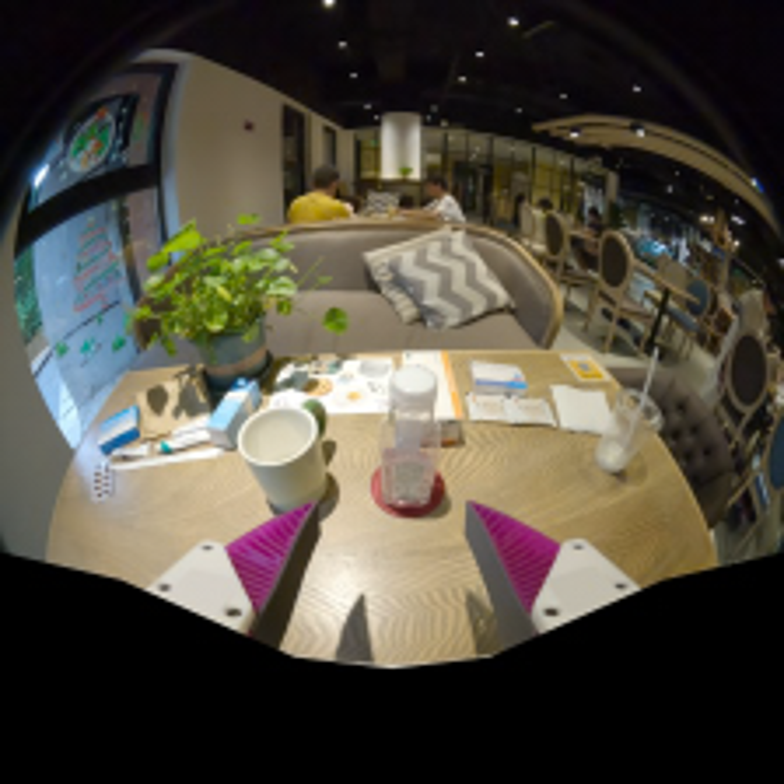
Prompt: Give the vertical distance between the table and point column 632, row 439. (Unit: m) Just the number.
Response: 0.067

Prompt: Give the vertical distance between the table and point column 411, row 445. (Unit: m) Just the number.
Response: 0.109

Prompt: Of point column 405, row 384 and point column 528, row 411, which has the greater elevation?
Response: point column 405, row 384

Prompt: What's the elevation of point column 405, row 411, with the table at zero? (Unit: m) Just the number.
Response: 0.143

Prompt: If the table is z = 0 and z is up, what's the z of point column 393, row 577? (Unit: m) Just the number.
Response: 0.000

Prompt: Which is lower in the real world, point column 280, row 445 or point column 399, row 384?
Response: point column 280, row 445

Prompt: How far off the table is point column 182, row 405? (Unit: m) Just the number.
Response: 0.019

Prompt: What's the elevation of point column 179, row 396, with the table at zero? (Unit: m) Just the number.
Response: 0.027

